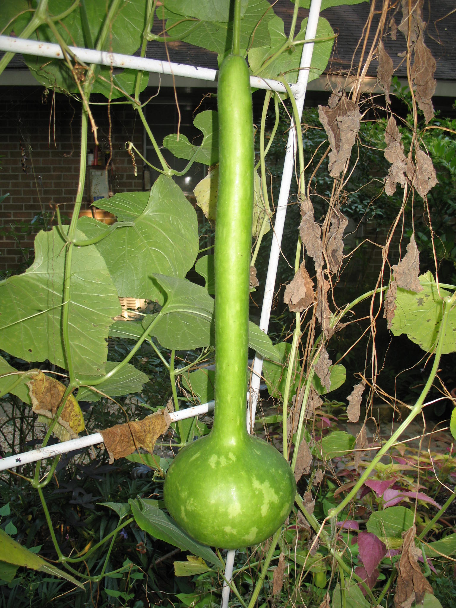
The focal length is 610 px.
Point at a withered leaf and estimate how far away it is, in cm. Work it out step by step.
Pixel: (424, 77)
Edges: (421, 31), (426, 123)
Apparent size = √((426 − 421)² + (123 − 31)²) = 92 px
Physical size ≈ 11.1 cm
Depth = focal length × physical size ÷ apparent size = 610 × 11.1 ÷ 92 = 73.6 cm
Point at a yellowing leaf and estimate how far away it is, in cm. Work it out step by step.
Pixel: (52, 403)
Edges: (33, 375), (78, 433)
Apparent size = √((78 − 33)² + (433 − 375)²) = 73 px
Physical size ≈ 9.2 cm
Depth = focal length × physical size ÷ apparent size = 610 × 9.2 ÷ 73 = 76.9 cm
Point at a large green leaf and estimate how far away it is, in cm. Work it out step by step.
Pixel: (148, 239)
Edges: (118, 291), (179, 188)
Apparent size = √((179 − 118)² + (291 − 188)²) = 120 px
Physical size ≈ 16.5 cm
Depth = focal length × physical size ÷ apparent size = 610 × 16.5 ÷ 120 = 83.9 cm
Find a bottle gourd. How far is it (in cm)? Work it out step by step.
Pixel: (233, 459)
Edges: (229, 546), (236, 58)
Apparent size = √((236 − 229)² + (546 − 58)²) = 488 px
Physical size ≈ 49.4 cm
Depth = focal length × physical size ÷ apparent size = 610 × 49.4 ÷ 488 = 61.8 cm
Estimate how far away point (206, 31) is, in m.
0.840
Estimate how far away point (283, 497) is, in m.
0.642
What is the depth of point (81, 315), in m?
0.758
